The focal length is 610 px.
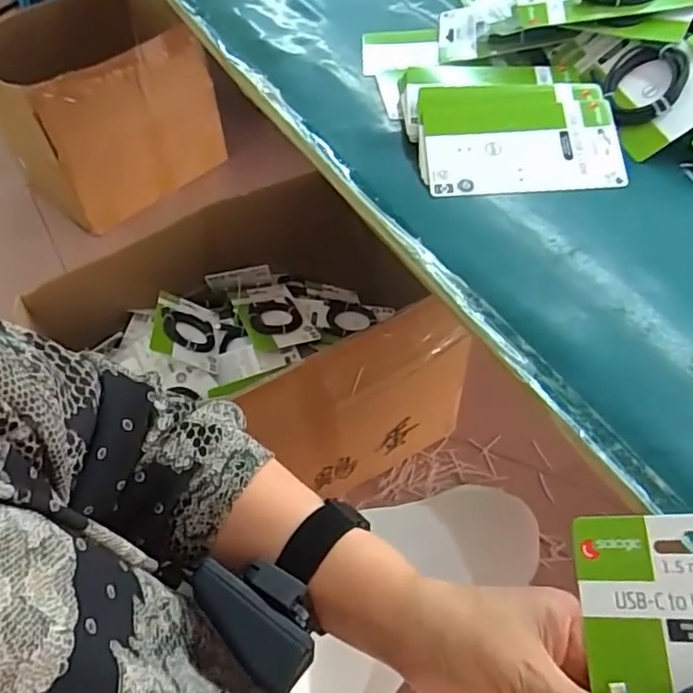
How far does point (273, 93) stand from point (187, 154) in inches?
47.02

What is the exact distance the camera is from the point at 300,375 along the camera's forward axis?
0.780 metres

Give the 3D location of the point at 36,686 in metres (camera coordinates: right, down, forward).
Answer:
(-0.096, 0.105, 0.187)

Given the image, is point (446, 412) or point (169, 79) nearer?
point (446, 412)

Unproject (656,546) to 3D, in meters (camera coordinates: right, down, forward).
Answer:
(0.143, 0.092, 0.279)

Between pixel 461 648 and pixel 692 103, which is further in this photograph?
pixel 692 103

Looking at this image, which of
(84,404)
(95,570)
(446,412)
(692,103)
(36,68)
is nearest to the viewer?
(95,570)

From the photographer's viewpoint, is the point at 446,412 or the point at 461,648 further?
the point at 446,412

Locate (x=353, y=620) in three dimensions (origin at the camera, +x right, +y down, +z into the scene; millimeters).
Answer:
(4, 141, 311)

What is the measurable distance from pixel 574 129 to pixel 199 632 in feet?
1.793

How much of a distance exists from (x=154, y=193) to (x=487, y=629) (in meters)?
1.811

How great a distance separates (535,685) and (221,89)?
1.677m

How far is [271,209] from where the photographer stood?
963 mm

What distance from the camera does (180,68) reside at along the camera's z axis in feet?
5.123

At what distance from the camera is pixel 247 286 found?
102.7cm

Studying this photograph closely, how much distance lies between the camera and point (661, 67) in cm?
60.5

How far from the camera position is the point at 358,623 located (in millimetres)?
310

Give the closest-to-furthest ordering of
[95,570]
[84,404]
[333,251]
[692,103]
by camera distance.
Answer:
[95,570]
[84,404]
[692,103]
[333,251]

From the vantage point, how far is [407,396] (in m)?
0.988

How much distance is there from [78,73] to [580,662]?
4.856 ft

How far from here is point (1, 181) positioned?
2.309 meters

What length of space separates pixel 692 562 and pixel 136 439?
11.19 inches

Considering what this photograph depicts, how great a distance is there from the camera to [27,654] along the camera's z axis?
18.2 cm
